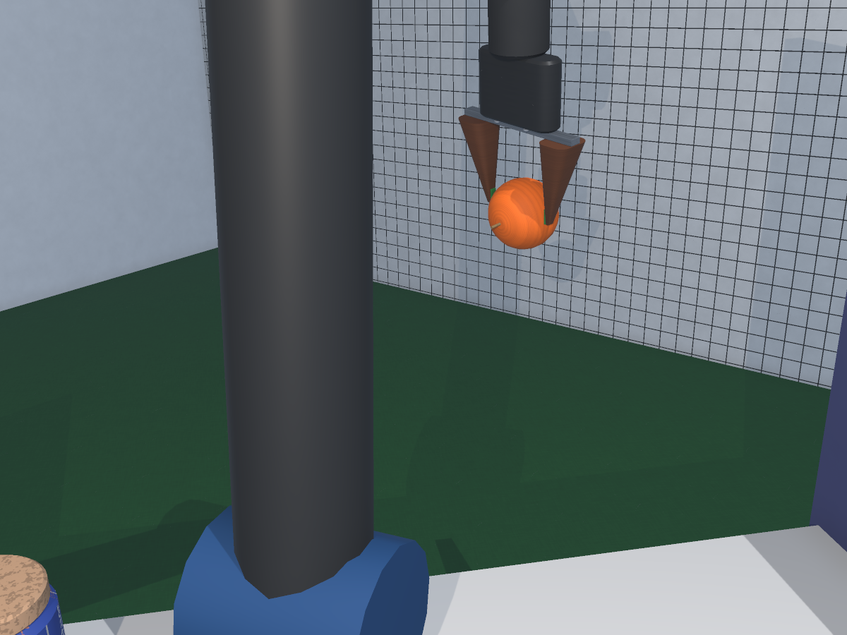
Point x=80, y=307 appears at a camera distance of 3.4m.
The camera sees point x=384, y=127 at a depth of 3.4m.
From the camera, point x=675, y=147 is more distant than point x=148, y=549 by 0.8m.
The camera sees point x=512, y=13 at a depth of 0.7m.
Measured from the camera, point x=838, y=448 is 0.8m away.
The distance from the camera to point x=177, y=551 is 1.9m.
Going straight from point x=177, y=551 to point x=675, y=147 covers 1.8m.
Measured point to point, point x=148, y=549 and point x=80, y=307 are 1.7m apart.
